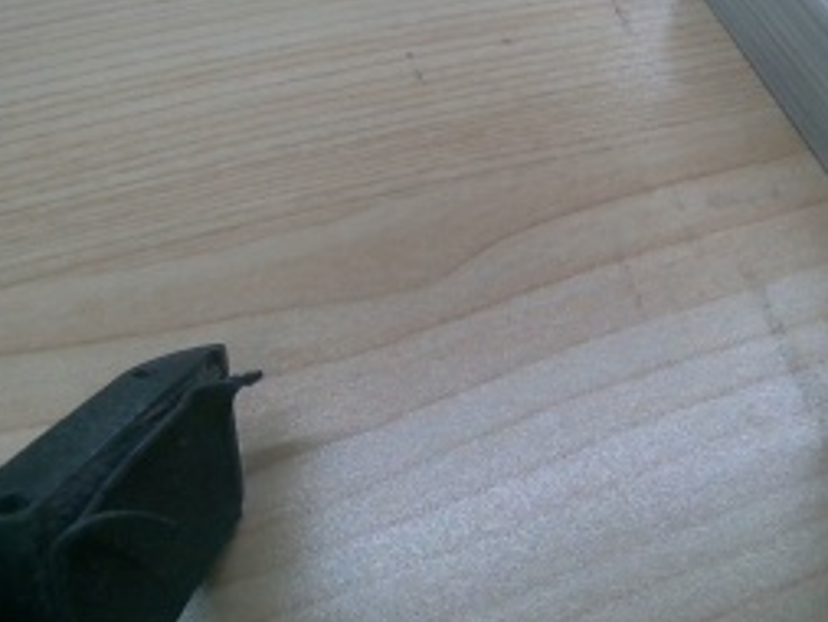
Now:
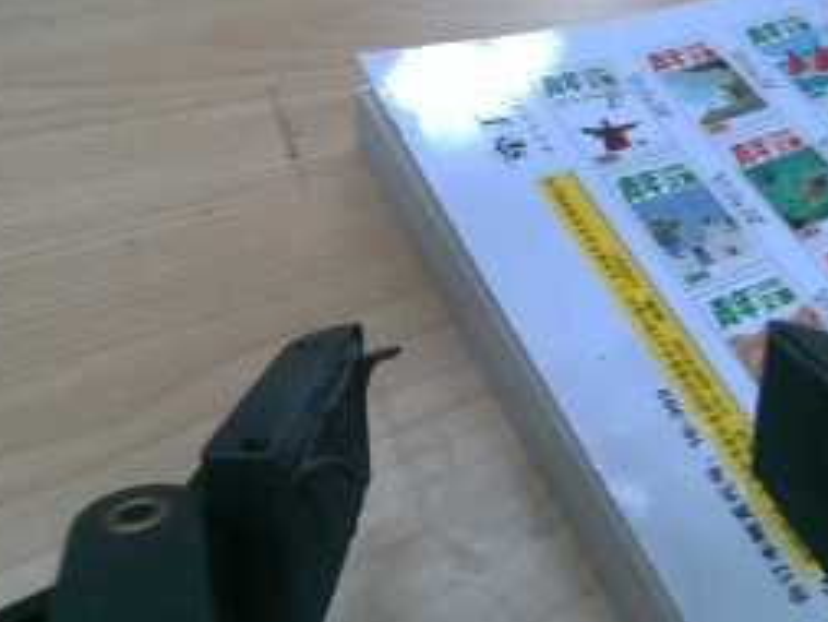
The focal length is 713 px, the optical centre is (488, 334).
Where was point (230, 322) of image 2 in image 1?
[550, 174]
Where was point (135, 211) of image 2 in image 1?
[420, 36]
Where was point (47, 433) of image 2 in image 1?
[336, 292]
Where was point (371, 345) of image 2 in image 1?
[734, 216]
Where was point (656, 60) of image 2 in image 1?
out of view
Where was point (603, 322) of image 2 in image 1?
out of view
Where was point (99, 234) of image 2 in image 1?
[380, 60]
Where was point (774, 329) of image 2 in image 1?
on the gripper
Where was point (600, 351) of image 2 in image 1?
out of view
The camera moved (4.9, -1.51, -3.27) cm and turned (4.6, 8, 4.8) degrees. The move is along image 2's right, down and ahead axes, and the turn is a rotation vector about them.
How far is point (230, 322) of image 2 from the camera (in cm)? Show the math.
Same point in image 1: (550, 174)
Lens distortion: small
With the camera's turn undone = (550, 174) rotated by (-4.6, -8, -4.8) degrees = (439, 233)
Shift in x = 439 - 230 = 209 px
Pixels from centre = 439 - 488 = -49 px
Depth = (focal length * move right - pixels from centre * move ahead) / shift = (713 * 4.9 - (-49) * (-3.27)) / 209 = (3493.7 - 160.23) / 209 = 3333.47 / 209 = 15.9 cm
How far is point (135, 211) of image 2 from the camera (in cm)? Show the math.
Same point in image 1: (420, 36)
Lens distortion: small
With the camera's turn undone = (420, 36) rotated by (-4.6, -8, -4.8) degrees = (299, 105)
Shift in x = 299 - 135 = 164 px
Pixels from centre = 299 - 488 = -189 px
Depth = (focal length * move right - pixels from centre * move ahead) / shift = (713 * 4.9 - (-189) * (-3.27)) / 164 = (3493.7 - 618.03) / 164 = 2875.67 / 164 = 17.5 cm
